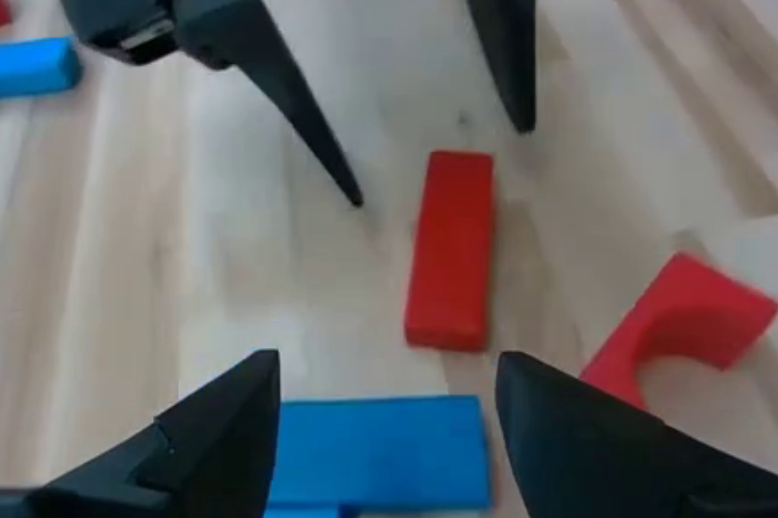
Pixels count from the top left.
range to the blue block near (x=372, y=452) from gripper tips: 5.7 cm
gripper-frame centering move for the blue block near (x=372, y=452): left by 0.2 cm, down by 4.4 cm
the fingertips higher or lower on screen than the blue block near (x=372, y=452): higher
